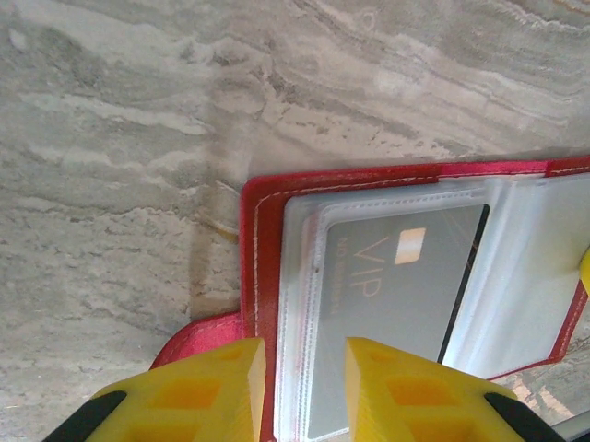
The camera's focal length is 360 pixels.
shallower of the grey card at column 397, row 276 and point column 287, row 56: point column 287, row 56
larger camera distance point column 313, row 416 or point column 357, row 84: point column 313, row 416
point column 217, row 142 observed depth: 3.2 inches
